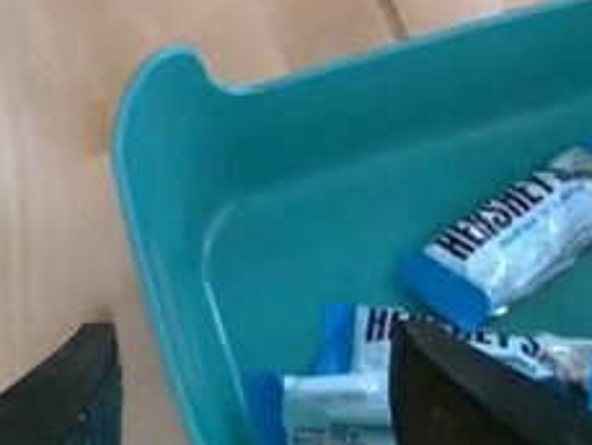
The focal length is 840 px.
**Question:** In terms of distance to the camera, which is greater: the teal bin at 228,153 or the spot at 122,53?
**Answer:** the spot at 122,53

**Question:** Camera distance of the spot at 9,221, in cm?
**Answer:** about 29.2 cm

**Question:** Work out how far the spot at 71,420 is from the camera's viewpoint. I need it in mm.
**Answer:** about 75 mm

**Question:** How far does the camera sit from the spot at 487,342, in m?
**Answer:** about 0.251 m

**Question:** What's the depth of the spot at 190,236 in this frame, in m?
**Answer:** about 0.273 m

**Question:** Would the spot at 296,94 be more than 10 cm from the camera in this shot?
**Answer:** yes

